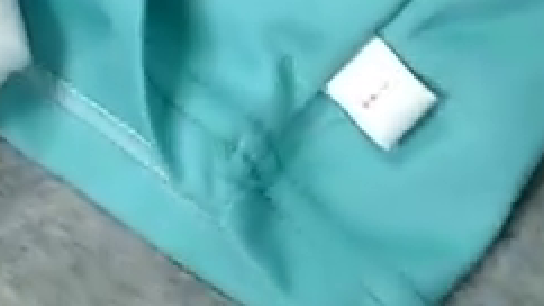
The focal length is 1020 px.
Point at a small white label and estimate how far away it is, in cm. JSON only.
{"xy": [378, 91], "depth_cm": 19.9}
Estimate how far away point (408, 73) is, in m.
0.198
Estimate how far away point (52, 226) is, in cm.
21.2
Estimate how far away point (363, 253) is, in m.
0.201
